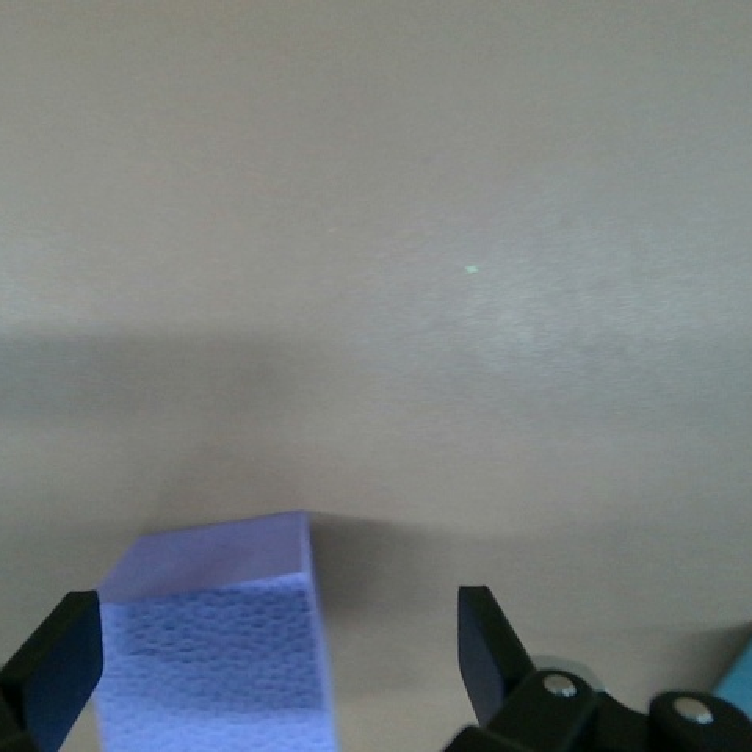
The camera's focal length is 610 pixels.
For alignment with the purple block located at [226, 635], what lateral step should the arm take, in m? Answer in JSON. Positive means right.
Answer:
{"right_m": -0.014}
